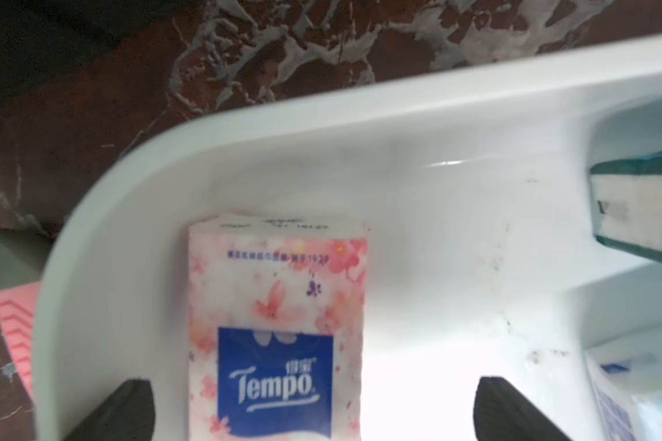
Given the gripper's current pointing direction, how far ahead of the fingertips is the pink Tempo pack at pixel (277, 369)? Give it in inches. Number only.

0.4

